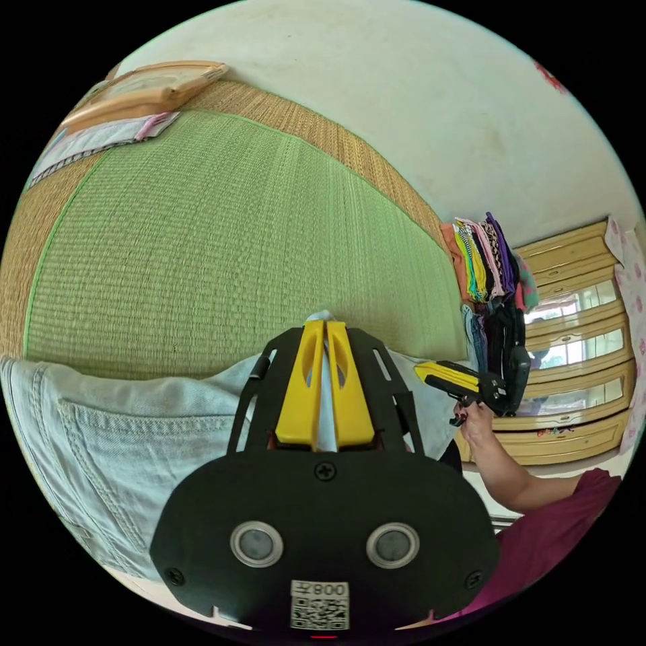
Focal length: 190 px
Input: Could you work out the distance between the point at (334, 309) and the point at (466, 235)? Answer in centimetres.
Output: 138.4 centimetres
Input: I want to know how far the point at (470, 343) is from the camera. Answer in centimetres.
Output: 106.5 centimetres
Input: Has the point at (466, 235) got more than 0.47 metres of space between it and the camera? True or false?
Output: true
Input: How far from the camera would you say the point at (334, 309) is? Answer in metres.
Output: 0.436 metres
